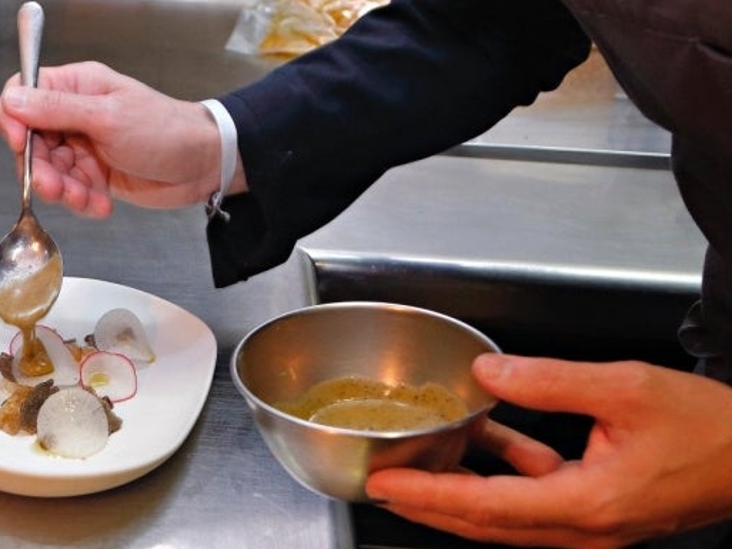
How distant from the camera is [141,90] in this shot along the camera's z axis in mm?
866

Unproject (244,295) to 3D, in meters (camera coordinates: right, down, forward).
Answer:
(-0.11, 0.02, 1.02)

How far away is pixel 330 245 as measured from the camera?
1.12 m

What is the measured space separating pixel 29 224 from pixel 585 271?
0.56 metres

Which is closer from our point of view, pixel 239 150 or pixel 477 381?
pixel 477 381

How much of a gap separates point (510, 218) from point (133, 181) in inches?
18.7

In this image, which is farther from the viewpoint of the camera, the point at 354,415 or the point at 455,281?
the point at 455,281

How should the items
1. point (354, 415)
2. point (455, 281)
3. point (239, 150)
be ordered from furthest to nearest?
point (455, 281) → point (239, 150) → point (354, 415)

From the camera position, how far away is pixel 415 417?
29.4 inches

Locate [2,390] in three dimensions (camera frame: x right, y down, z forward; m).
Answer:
(-0.27, 0.09, 0.81)

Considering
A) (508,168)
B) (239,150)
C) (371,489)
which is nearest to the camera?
(371,489)

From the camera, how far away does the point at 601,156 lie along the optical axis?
141 cm

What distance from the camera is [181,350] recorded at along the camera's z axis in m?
0.88

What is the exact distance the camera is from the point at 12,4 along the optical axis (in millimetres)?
1770

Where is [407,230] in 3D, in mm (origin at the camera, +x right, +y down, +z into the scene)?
(44, -47, 1177)

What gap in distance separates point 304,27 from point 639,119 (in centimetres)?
50

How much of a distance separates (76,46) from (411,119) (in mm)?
884

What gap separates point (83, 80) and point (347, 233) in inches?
14.1

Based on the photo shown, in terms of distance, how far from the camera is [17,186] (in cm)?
118

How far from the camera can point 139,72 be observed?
5.07 feet

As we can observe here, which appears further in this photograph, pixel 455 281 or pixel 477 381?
pixel 455 281

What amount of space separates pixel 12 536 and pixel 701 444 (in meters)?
0.43

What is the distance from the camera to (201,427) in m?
0.83
